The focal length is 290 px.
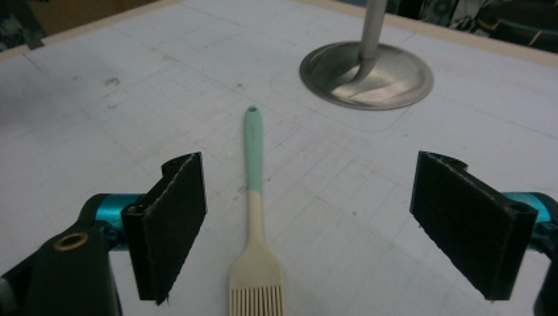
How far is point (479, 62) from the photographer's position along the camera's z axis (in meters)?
0.330

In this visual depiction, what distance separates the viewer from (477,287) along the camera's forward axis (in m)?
0.074

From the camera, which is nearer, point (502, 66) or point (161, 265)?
point (161, 265)

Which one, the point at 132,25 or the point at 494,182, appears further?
the point at 132,25

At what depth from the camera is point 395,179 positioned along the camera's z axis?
21.7 cm

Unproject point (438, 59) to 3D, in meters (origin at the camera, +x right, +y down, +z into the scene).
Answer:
(0.191, -0.117, 0.337)

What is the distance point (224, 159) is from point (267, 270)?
10.2 centimetres

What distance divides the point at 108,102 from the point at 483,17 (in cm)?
111.2

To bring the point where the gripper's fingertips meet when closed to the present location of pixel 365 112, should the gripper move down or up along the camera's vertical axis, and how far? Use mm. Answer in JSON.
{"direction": "up", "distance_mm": 52}

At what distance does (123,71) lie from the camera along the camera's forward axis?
35.4 centimetres

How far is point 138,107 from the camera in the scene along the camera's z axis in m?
0.299

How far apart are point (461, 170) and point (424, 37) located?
371mm

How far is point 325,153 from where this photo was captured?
0.240 meters

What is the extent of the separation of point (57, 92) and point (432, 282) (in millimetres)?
408

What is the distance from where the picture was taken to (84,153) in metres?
0.254

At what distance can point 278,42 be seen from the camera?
1.273 ft

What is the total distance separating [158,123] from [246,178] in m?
0.118

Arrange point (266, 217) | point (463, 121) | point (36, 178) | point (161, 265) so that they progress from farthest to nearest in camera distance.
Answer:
point (463, 121)
point (36, 178)
point (266, 217)
point (161, 265)

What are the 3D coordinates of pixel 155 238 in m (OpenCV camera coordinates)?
(-0.029, 0.019, 0.068)

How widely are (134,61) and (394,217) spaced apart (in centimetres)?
36.1

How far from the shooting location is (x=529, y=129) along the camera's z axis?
0.815 feet

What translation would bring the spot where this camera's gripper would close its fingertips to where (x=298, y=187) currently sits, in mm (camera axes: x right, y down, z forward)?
(6, 14, 104)

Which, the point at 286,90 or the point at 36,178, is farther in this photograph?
the point at 286,90

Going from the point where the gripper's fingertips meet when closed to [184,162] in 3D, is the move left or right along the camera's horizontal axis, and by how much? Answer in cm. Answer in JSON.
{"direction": "left", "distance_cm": 3.8}

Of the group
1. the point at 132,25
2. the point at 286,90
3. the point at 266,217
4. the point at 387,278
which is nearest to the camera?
the point at 387,278

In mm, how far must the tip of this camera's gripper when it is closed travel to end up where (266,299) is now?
89

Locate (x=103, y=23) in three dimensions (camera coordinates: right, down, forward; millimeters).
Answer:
(-314, -243, 508)
